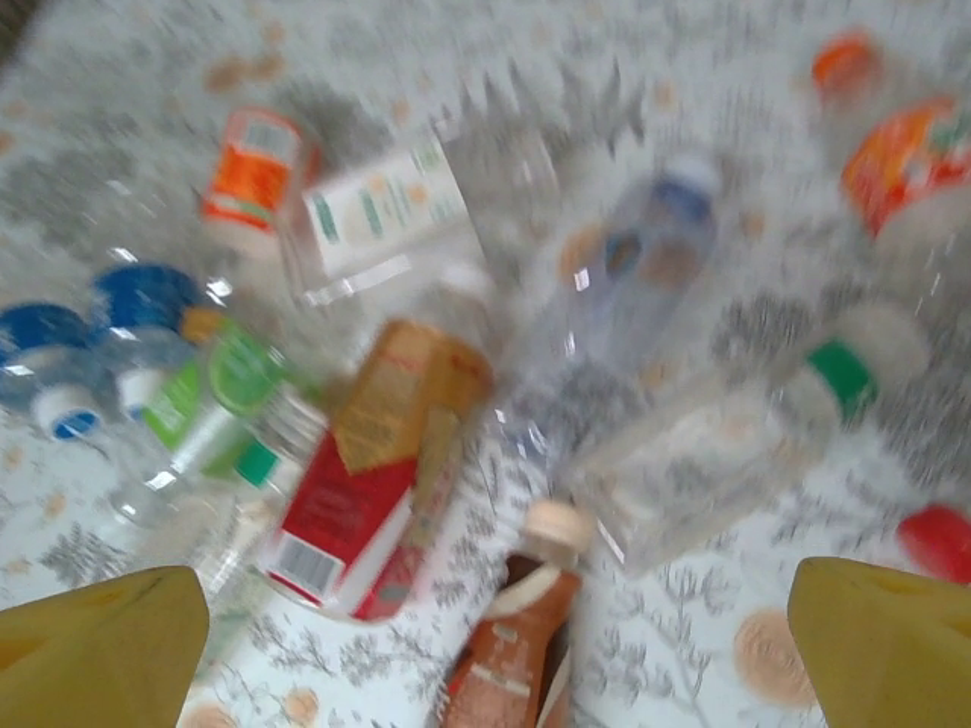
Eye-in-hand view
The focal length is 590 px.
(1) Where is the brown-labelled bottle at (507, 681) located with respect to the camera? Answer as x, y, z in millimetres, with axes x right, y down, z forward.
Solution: (7, 128, 237)
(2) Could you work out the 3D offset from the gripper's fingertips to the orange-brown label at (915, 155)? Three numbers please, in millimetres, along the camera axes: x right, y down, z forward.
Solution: (189, -129, 168)
